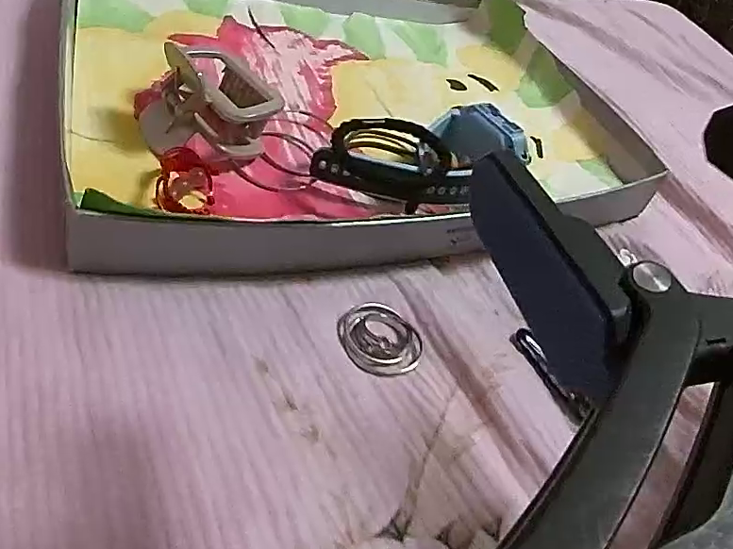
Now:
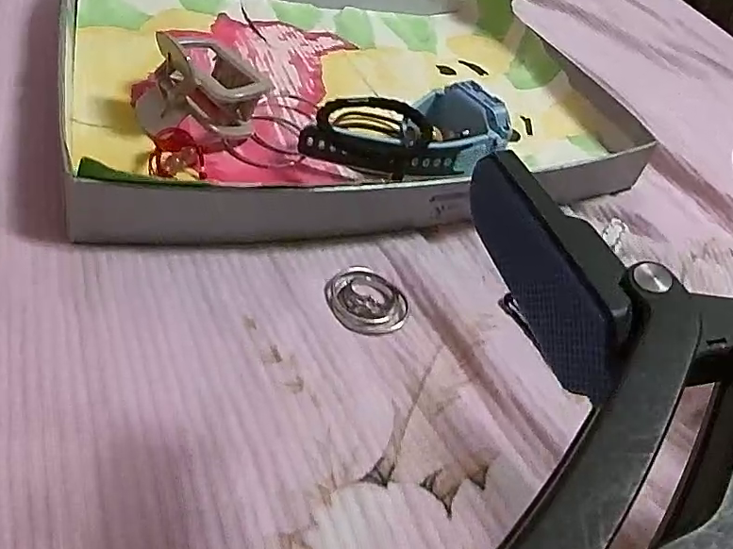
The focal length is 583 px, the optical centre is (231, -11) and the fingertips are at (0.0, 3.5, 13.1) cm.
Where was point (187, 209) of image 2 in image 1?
[196, 243]
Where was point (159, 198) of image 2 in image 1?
[168, 232]
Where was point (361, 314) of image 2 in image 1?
[375, 354]
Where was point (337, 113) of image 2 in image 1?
[351, 134]
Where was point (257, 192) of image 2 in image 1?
[271, 227]
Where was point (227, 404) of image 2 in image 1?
[242, 453]
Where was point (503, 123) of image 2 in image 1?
[520, 150]
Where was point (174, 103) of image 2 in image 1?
[182, 119]
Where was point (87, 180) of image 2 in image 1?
[91, 213]
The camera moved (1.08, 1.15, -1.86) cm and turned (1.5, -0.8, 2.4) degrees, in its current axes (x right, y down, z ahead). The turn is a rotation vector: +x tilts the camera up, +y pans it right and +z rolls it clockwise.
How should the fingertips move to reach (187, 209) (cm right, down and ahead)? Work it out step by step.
In image 1: (196, 243)
Lens distortion: too large to triangulate
Estimated depth ≈ 20.2 cm
Right of the camera ≈ -1.6 cm
Down from the camera ≈ 8.0 cm
Offset = (right, down, depth) - fingertips = (-1.6, 8.0, 20.2) - (0.0, 3.5, 13.1) = (-1.6, 4.5, 7.1) cm
If I closed now, would that point be between the fingertips? no
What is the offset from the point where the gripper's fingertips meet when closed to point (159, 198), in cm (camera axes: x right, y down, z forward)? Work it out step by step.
In image 1: (168, 232)
Lens distortion: too large to triangulate
Estimated depth ≈ 19.7 cm
Right of the camera ≈ -2.5 cm
Down from the camera ≈ 7.4 cm
Offset = (right, down, depth) - fingertips = (-2.5, 7.4, 19.7) - (0.0, 3.5, 13.1) = (-2.5, 3.9, 6.6) cm
If I closed now, would that point be between the fingertips? no
